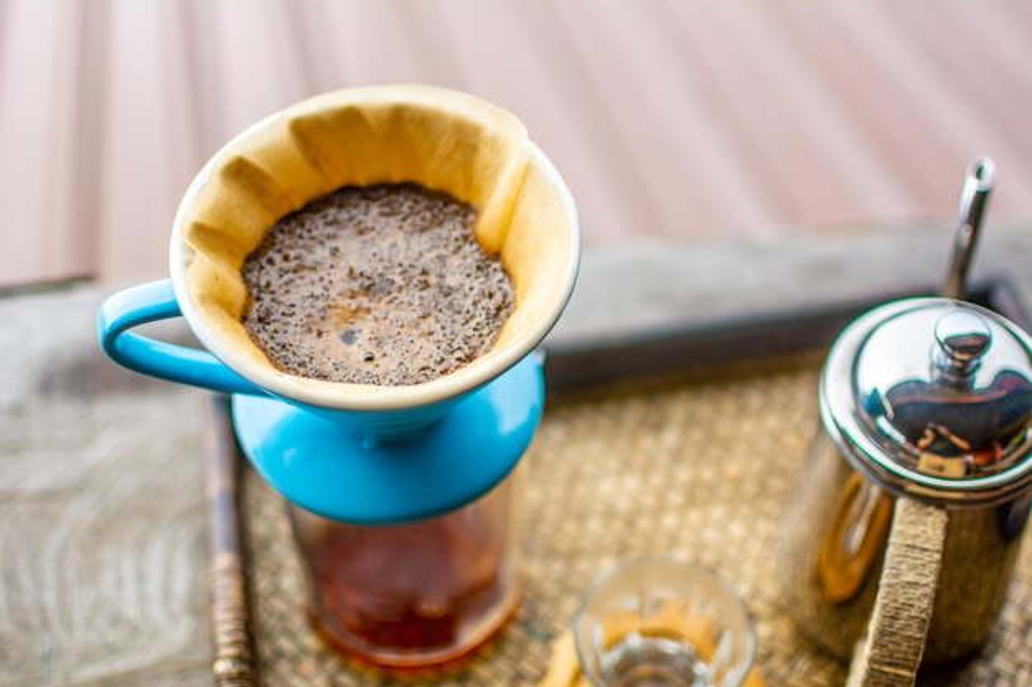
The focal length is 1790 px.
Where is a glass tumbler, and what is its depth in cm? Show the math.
Location: (414, 580)
Edges: (312, 600), (516, 557)
Size in the image = sqrt((516 - 312)**2 + (600 - 557)**2) = 208 px
Real size ~ 6.8 cm
Distance = focal length * real size / size in the image = 1790 * 6.8 / 208 = 58.5 cm
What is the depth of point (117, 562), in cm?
59.9
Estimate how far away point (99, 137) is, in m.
0.77
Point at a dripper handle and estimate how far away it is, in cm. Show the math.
Location: (157, 350)
Edges: (104, 303), (266, 394)
Size in the image = sqrt((266 - 104)**2 + (394 - 303)**2) = 186 px
Real size ~ 5.1 cm
Distance = focal length * real size / size in the image = 1790 * 5.1 / 186 = 49.1 cm
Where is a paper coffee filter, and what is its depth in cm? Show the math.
Location: (363, 158)
Edges: (172, 241), (567, 198)
Size in the image = sqrt((567 - 172)**2 + (241 - 198)**2) = 397 px
Real size ~ 11.3 cm
Distance = focal length * real size / size in the image = 1790 * 11.3 / 397 = 50.9 cm
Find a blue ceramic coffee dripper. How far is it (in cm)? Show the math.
Location: (351, 419)
Edges: (305, 508), (427, 89)
Size in the image = sqrt((427 - 305)**2 + (508 - 89)**2) = 436 px
Real size ~ 12.5 cm
Distance = focal length * real size / size in the image = 1790 * 12.5 / 436 = 51.3 cm
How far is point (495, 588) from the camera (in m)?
0.59
